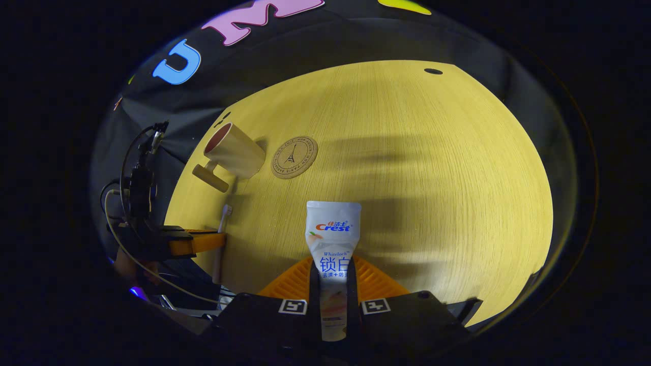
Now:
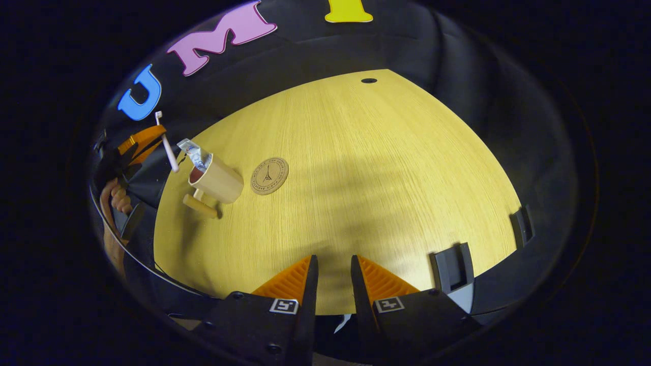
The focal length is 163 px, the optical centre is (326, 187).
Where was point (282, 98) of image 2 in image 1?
[331, 74]
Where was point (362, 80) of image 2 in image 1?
[425, 69]
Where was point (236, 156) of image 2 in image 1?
[267, 128]
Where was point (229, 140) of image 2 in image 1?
[266, 110]
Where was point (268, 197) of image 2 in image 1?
[286, 183]
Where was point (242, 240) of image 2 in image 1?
[246, 223]
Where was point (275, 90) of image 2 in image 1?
[326, 65]
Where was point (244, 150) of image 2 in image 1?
[277, 123]
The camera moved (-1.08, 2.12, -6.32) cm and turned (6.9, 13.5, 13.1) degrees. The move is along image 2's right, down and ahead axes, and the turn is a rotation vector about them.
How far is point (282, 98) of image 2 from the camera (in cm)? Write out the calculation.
In image 1: (331, 74)
Lens distortion: too large to triangulate
Estimated depth ≈ 51.3 cm
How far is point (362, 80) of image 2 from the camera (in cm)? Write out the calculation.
In image 1: (425, 69)
Lens distortion: too large to triangulate
Estimated depth ≈ 44.1 cm
